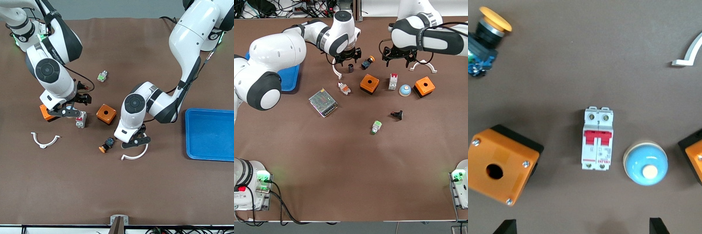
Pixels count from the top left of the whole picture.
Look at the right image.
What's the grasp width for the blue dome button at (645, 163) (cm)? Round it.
6

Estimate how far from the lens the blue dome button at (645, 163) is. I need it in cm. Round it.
30

